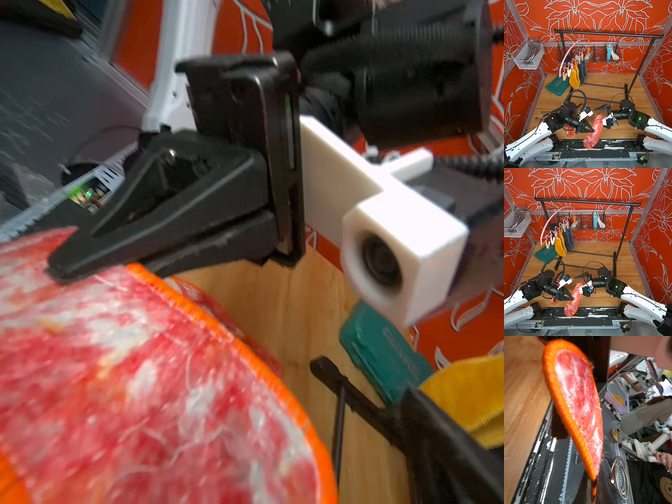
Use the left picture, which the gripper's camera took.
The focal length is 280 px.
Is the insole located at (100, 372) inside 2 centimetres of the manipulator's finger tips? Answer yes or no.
no
